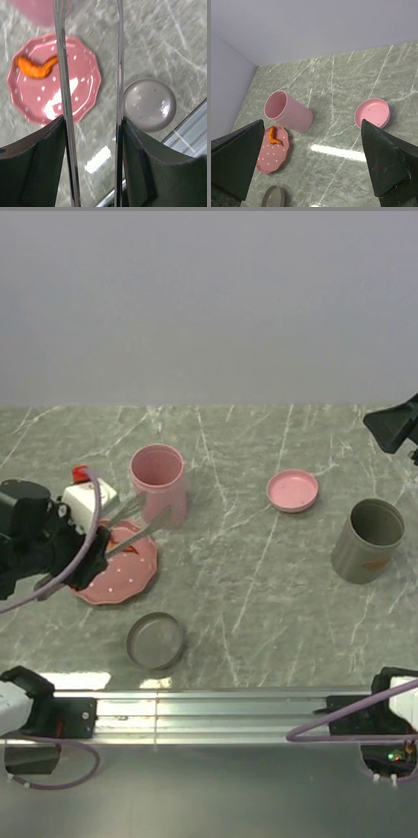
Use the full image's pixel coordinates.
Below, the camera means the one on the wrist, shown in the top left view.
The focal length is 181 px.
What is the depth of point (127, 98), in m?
0.384
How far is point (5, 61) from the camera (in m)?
0.399
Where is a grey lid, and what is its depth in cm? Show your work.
Location: (149, 103)
Endpoints: (129, 85), (170, 122)
Size in pixels = sqrt((170 - 129)**2 + (122 - 85)**2) = 55 px
True size ~ 11.3 cm
Distance = focal length * true size / size in pixels = 181 * 11.3 / 55 = 37.2 cm
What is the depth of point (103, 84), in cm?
39.2
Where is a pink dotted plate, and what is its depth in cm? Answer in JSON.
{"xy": [53, 97], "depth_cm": 38.7}
